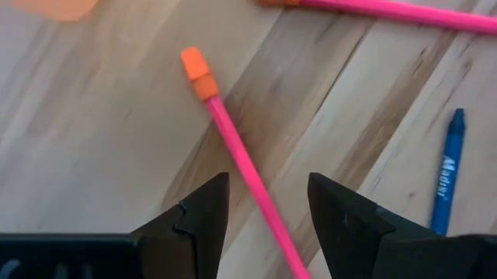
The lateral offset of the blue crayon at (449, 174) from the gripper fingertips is 10 centimetres right.
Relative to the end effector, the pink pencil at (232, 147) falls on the left.
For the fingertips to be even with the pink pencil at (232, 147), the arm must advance 2 centimetres.
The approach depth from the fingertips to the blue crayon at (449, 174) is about 3 centimetres.
